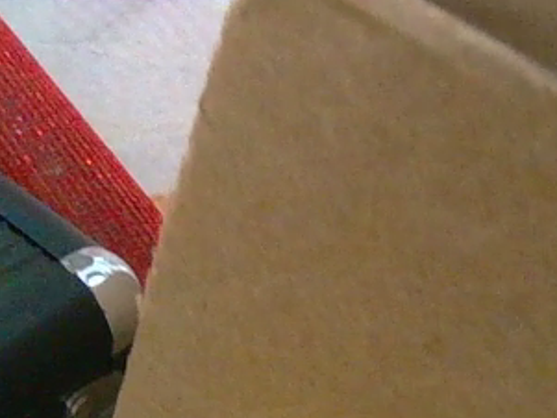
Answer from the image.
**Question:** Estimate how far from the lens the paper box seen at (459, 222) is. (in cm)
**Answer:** 5.6 cm

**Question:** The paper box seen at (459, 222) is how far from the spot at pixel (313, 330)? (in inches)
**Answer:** 0.8 in

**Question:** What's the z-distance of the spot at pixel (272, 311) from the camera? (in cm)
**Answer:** 6.9 cm

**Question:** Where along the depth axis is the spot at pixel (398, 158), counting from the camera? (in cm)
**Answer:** 5.6 cm

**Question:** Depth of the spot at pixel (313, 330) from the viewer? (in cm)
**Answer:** 6.8 cm

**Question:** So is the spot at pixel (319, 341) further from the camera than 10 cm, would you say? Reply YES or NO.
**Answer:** NO

